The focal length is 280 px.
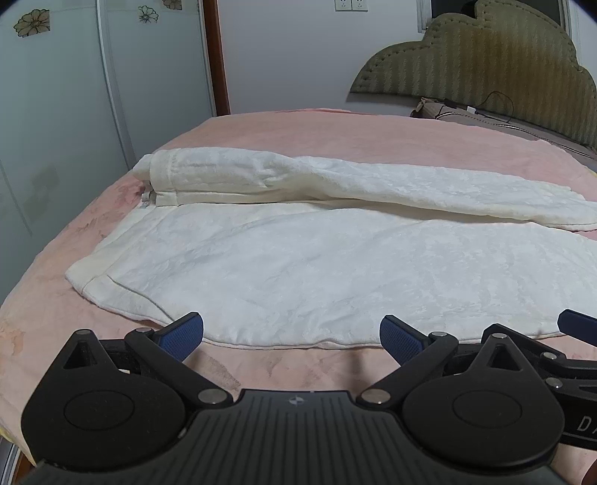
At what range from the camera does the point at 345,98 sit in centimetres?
140.5

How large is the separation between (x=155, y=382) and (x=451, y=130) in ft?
2.709

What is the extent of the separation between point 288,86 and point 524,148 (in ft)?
4.266

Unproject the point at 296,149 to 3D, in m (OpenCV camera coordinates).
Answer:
(0.001, -0.192, 0.506)

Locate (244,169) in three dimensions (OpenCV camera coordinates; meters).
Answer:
(-0.061, -0.094, 0.313)

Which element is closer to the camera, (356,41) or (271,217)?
(271,217)

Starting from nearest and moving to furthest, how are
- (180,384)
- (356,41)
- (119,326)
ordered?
(180,384)
(119,326)
(356,41)

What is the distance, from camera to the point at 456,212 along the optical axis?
0.279 m

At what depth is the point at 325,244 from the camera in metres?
0.265

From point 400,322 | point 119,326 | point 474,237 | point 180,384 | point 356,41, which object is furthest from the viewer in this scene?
point 356,41

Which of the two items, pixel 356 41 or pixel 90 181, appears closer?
pixel 90 181

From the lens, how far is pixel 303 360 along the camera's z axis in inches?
6.72

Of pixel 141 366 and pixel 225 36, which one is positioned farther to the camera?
pixel 225 36

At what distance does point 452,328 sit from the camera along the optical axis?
0.573ft

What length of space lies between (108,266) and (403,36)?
1.645 metres

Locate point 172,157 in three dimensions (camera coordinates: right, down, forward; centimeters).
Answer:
(-16.2, -12.1, 32.7)

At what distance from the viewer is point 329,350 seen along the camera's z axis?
0.577 feet

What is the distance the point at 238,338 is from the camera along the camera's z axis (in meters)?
0.181

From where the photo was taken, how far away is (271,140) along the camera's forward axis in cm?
54.7

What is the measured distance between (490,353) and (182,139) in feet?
2.326

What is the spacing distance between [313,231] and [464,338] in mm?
175

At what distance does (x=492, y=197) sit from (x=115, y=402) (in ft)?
1.273

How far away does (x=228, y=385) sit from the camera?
155 mm
